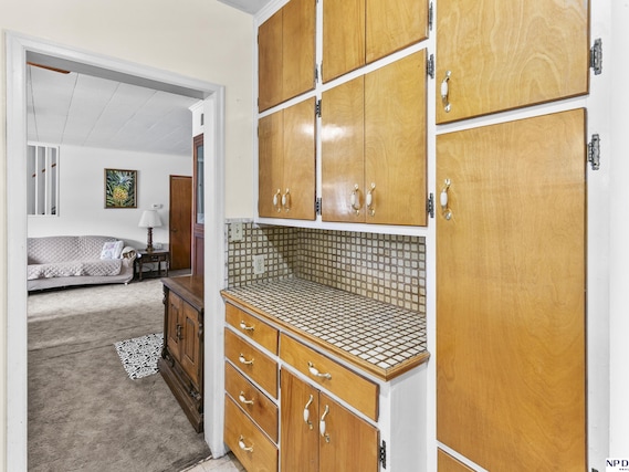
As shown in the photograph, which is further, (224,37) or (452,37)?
(224,37)

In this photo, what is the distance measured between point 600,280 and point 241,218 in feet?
5.38

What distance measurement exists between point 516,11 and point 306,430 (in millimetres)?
1526

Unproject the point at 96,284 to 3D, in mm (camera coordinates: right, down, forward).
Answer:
(-4010, 893, 6109)

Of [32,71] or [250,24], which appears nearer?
[250,24]

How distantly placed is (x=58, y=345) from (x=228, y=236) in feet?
9.46

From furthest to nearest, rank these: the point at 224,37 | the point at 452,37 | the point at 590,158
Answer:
the point at 224,37, the point at 452,37, the point at 590,158

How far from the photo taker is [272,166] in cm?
189

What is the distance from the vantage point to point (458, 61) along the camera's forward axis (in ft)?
3.42

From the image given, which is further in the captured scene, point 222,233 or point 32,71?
point 32,71

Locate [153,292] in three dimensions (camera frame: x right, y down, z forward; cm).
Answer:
(-278, 97, 575)

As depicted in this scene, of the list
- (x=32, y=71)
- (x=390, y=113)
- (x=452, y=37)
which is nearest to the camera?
(x=452, y=37)

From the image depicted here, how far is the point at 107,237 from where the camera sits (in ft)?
22.2

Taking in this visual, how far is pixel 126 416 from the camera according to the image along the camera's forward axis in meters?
2.30

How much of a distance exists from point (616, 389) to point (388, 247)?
1.05 m

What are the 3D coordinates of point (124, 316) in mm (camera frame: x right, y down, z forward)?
(-2541, 1076, 4444)

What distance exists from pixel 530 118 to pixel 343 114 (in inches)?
29.5

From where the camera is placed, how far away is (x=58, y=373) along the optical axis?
9.40ft

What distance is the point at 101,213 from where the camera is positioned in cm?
679

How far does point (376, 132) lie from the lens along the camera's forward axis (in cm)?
131

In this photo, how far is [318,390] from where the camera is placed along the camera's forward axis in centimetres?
127

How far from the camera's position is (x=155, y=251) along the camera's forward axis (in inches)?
276

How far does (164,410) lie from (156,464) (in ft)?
1.77
